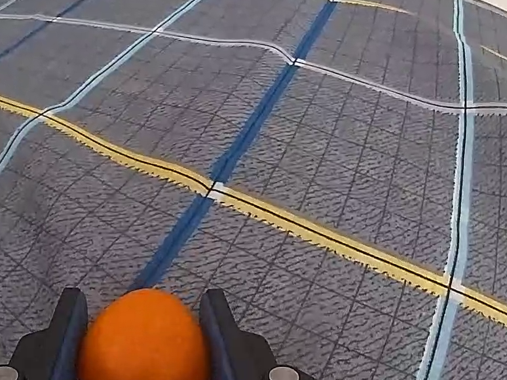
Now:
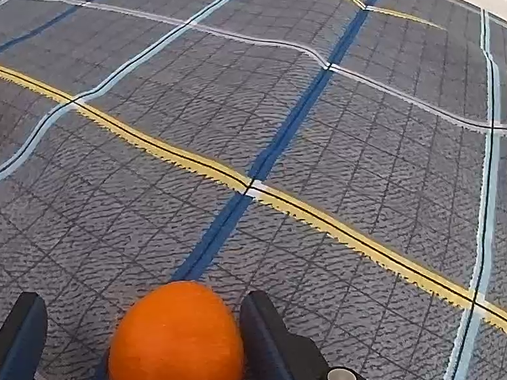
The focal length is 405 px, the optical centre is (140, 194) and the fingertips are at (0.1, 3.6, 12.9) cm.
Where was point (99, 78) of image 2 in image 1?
[69, 91]
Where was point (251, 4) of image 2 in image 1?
[218, 6]
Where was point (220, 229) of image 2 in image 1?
[182, 231]
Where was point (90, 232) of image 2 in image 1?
[54, 235]
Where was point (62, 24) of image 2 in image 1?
[34, 41]
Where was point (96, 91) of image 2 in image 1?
[65, 104]
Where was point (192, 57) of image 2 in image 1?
[159, 63]
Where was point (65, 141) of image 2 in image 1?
[34, 152]
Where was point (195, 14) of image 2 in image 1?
[162, 20]
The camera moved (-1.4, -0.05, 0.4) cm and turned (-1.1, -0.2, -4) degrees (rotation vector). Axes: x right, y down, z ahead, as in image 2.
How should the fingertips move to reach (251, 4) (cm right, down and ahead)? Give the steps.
Same point in image 1: (218, 6)
Lens distortion: too large to triangulate
Estimated depth ≈ 27.0 cm
Right of the camera ≈ 8.3 cm
Down from the camera ≈ -14.1 cm
Offset = (right, down, depth) - fingertips = (8.3, -14.1, 27.0) - (0.1, 3.6, 12.9) = (8.2, -17.7, 14.1) cm
Between the fingers? no
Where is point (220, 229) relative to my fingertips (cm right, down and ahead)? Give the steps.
Same point in image 1: (182, 231)
Lens distortion: small
Corrected for the turn = (182, 231) rotated by (1.1, 0.2, 4) degrees = (181, 226)
Disparity in x = 181 - 220 = -39 px
Pixels from centre = 181 - 140 = 41 px
Depth = (focal length · move right - pixels from centre · move ahead) / disparity = (405 · (-1.4) - 41 · 0.4) / (-39) = (-567 - 16.4) / (-39) = -583.4 / (-39) = 15.0 cm
Right of the camera = (x - centre x) · depth / focal length = (220 - 140) · 15.0 / 405 = 3.0 cm
Down from the camera = (y - centre y) · depth / focal length = (229 - 194) · 15.0 / 405 = 1.3 cm
Offset = (right, down, depth) - fingertips = (3.0, 1.3, 15.0) - (0.1, 3.6, 12.9) = (2.9, -2.3, 2.1) cm
Between the fingers? no
